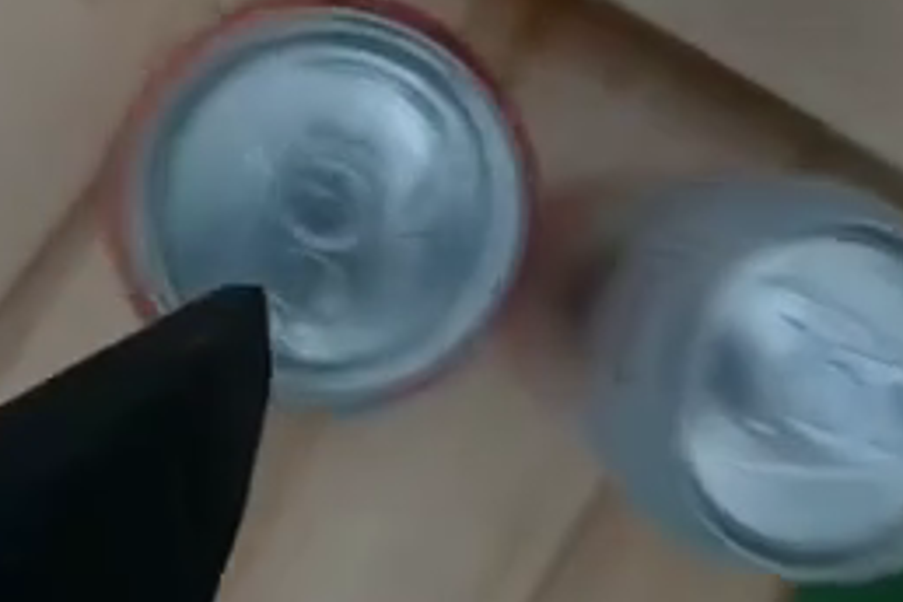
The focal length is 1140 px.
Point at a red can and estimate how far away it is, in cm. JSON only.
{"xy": [327, 194], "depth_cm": 15.9}
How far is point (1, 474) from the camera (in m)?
0.07
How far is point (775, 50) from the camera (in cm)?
25.2
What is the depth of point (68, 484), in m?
0.07
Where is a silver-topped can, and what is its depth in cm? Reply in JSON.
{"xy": [785, 369], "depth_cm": 17.1}
